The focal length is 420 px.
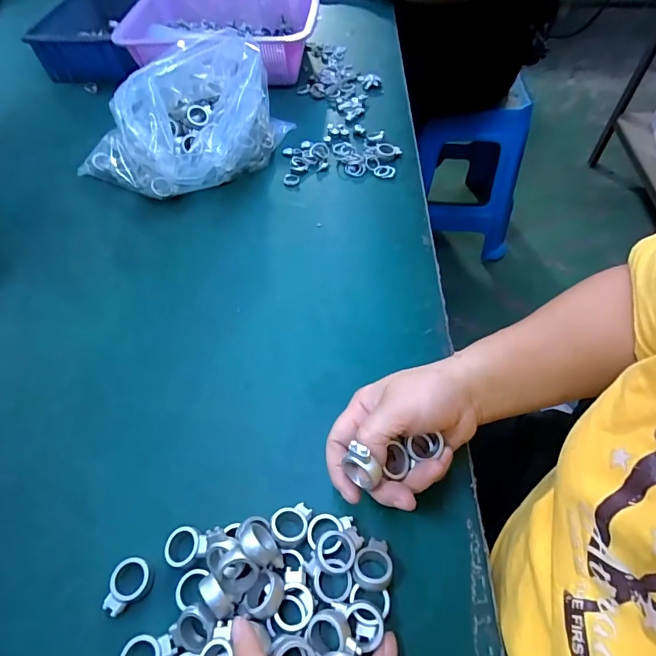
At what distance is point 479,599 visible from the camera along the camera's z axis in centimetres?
27.7

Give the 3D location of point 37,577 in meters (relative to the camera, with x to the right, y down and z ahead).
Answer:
(-0.205, 0.176, 0.294)

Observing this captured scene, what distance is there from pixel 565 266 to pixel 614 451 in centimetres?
141.9

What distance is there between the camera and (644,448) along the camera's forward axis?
204mm

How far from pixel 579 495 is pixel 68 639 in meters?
0.33

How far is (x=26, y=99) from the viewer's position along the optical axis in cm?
69.9

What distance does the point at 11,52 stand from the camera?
2.651 feet

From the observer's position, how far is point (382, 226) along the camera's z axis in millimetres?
495

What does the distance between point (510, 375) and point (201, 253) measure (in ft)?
1.14

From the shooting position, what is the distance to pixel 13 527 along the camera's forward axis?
1.025 ft

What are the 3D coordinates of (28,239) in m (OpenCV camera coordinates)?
(-0.359, -0.106, 0.501)

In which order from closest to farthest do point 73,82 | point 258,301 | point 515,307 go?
point 258,301 < point 73,82 < point 515,307

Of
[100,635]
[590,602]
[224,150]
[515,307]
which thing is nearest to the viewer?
[590,602]

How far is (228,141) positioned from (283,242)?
14.9 cm

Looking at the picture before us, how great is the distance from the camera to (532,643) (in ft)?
0.78

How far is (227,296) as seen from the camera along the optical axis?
17.14 inches

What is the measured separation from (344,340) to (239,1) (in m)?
0.73

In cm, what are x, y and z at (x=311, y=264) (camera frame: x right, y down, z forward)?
(-1.8, -7.1, 47.0)

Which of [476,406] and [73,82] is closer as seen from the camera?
[476,406]

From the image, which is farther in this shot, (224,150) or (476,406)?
(224,150)

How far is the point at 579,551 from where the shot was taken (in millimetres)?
215

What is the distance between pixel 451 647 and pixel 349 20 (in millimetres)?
980

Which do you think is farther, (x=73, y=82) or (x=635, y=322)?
(x=73, y=82)
